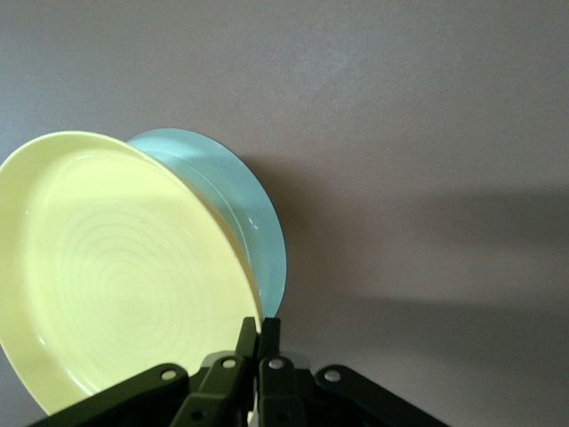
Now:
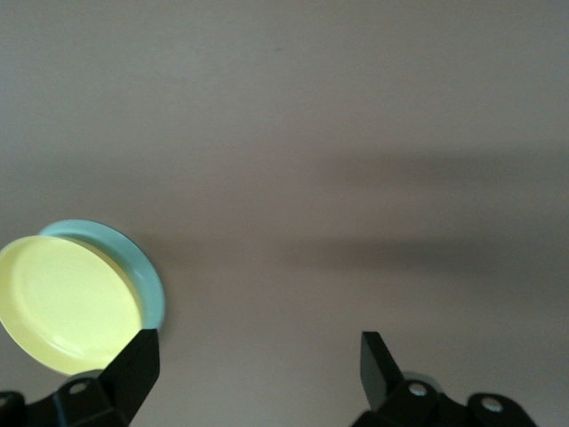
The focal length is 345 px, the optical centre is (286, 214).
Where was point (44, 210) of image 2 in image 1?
[113, 115]
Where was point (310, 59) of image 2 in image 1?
out of view
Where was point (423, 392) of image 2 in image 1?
on the gripper
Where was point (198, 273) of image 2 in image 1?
[351, 197]
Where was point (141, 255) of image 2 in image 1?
[250, 170]
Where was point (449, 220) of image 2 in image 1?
out of view
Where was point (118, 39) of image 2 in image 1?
out of view
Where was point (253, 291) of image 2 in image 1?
[468, 226]
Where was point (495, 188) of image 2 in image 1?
out of view
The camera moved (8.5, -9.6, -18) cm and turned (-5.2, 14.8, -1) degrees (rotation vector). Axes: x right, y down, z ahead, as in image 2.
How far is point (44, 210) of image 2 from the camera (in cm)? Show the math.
Same point in image 1: (113, 115)
Lens distortion: small
Corrected for the turn = (113, 115) rotated by (5.2, -14.8, 1) degrees = (-25, 52)
Shift in y = 52 - 210 = -158 px
Pixels from centre = 52 - 214 = -162 px
Depth = (focal length · move down - pixels from centre · move ahead) / shift = (345 · (-9.6) - (-162) · (-18)) / (-158) = (-3312 - 2916) / (-158) = -6228 / (-158) = 39.4 cm
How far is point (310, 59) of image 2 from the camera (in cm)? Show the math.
Same point in image 1: out of view, so can't triangulate
Depth by eye ≈ 30.7 cm
